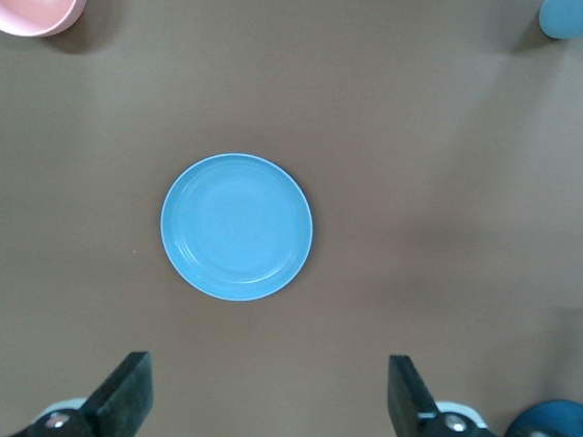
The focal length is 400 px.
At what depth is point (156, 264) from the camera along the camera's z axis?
1.858ft

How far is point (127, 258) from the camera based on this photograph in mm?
566

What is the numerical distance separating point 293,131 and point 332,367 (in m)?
0.34

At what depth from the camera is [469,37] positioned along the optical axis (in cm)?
49.1

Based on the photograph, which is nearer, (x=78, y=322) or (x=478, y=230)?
(x=478, y=230)

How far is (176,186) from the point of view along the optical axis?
1.729 feet

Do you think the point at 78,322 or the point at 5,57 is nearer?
the point at 5,57

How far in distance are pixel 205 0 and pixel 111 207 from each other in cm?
29.4

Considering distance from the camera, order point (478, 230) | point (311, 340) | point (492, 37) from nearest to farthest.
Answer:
point (492, 37), point (478, 230), point (311, 340)

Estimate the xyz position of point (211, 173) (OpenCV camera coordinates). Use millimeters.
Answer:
(-104, -59, 531)

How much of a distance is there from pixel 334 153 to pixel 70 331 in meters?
0.46

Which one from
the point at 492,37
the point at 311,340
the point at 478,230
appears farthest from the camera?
the point at 311,340

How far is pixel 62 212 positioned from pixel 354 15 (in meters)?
0.46

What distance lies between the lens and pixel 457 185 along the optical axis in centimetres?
53.0

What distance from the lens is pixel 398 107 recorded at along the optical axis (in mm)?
511

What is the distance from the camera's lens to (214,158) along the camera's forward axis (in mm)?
521

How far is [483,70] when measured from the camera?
0.50m

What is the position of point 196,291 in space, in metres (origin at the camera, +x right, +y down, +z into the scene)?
(-0.135, 0.104, 0.573)

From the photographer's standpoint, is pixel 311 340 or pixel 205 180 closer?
pixel 205 180

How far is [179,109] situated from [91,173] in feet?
0.49

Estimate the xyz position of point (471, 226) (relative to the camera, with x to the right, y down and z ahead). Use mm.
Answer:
(244, 11, 541)

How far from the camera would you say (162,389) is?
0.61 metres

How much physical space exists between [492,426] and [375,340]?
0.24 meters
